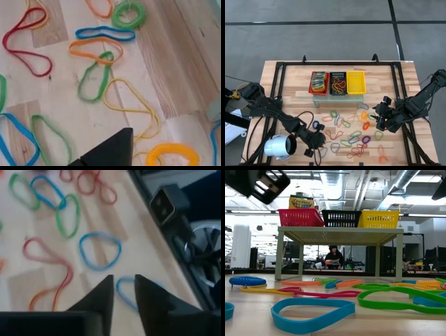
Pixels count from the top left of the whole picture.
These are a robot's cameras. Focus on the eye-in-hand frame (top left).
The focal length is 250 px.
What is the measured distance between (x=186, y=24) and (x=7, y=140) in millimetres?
273

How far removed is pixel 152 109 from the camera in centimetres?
30.5

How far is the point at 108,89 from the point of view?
32.3 cm

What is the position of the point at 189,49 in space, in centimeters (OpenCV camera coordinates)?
(10.9, -4.7, 33.7)

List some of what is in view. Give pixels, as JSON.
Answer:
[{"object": "orange coil band", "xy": [171, 163]}]

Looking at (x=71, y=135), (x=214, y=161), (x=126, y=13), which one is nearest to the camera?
(x=214, y=161)

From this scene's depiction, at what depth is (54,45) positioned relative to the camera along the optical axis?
1.180ft

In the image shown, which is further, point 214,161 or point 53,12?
point 53,12

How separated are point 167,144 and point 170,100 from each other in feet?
0.185

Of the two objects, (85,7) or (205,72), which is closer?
(205,72)

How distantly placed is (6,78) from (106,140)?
11.14 inches

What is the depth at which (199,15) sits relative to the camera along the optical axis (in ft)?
1.183

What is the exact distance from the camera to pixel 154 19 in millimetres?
364

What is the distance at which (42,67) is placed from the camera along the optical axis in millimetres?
346

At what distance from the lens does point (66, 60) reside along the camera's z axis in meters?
0.348

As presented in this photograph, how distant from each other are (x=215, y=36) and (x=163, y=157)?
18.6cm

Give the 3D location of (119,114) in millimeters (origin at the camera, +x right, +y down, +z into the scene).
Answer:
(12, 38, 307)

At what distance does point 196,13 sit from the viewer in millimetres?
363
